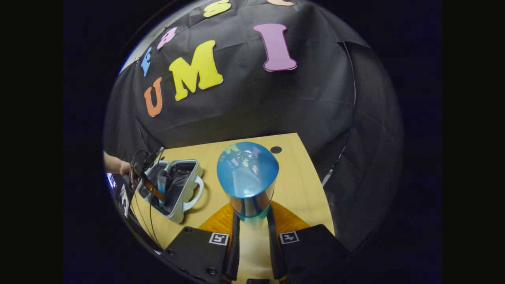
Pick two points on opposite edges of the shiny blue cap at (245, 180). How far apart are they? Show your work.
Physical span ≈ 3.4 cm
Edges: (217, 173), (273, 187)
Span in the image = sqrt((273 - 217)^2 + (187 - 173)^2) = 58 px
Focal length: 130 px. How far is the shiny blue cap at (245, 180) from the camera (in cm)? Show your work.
Depth = focal length * physical span / span in the image = 130 * 3.4 / 58 = 7.6 cm
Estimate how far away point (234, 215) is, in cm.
11.3
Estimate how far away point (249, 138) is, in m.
0.80
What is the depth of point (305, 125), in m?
0.73
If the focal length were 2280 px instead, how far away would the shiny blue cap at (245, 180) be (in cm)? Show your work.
Depth = focal length * physical span / span in the image = 2280 * 3.4 / 58 = 133.7 cm
